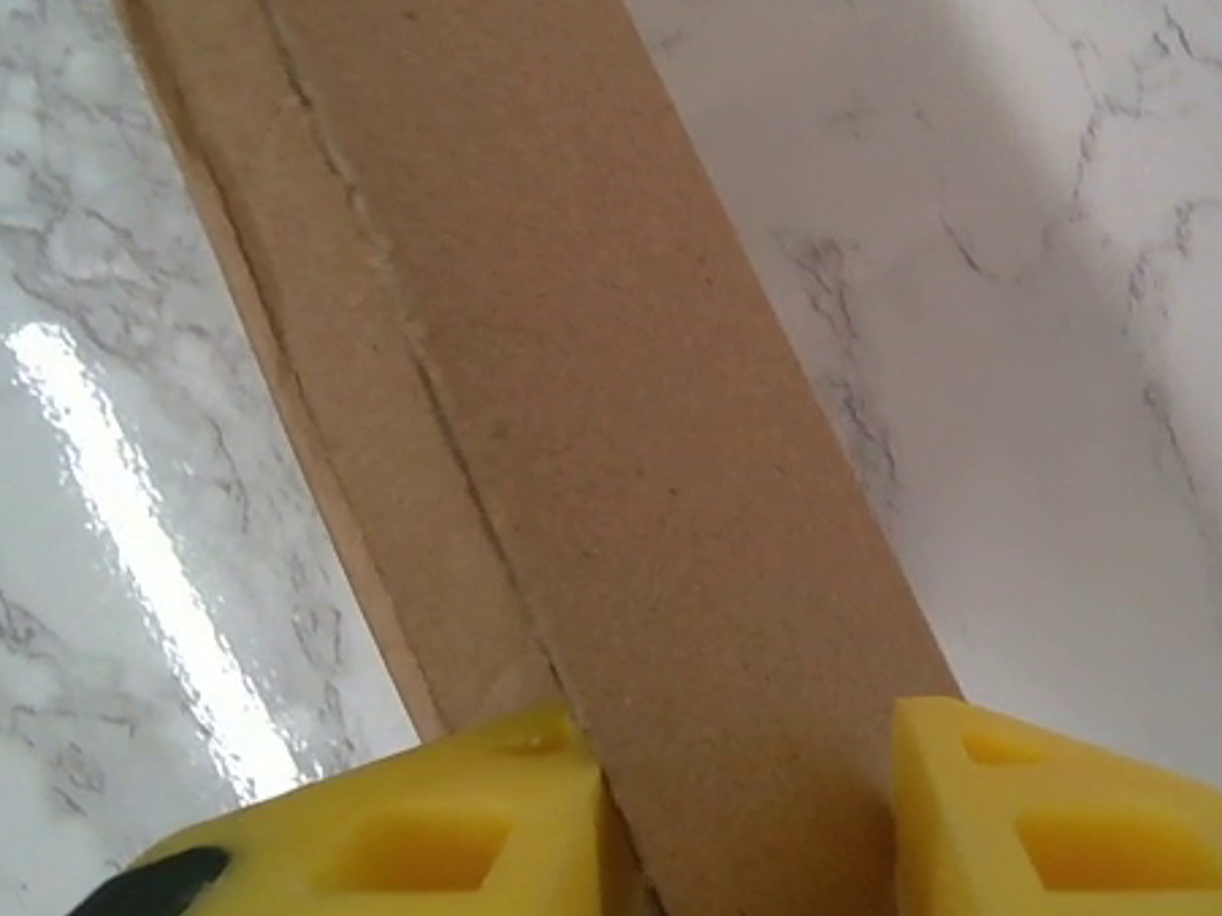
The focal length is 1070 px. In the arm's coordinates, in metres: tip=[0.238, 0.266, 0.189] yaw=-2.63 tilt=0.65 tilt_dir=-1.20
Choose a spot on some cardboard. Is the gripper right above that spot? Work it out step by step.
Cardboard: at (567, 445)
Going straight down, the gripper lands at: (696, 624)
Offset right in the image ~ -0.018 m
Offset up in the image ~ 0.025 m
Image right, in the arm's axes = (cos(yaw), sin(yaw)) = (cos(-2.63), sin(-2.63)) = (-0.872, -0.490)
Image up, in the arm's axes = (-sin(yaw), cos(yaw)) = (0.490, -0.872)
Move = offset right * image right + offset up * image up = -0.018 * (-0.872, -0.490) + 0.025 * (0.490, -0.872) = (0.028, -0.013) m
Goal = tip + move = (0.238, 0.266) + (0.028, -0.013) = (0.266, 0.253) m
Length of the move = sqrt(0.028**2 + (-0.013)**2) = 0.031 m
Lined up (within 0.02 m)? 0.031 >= 0.02, so no
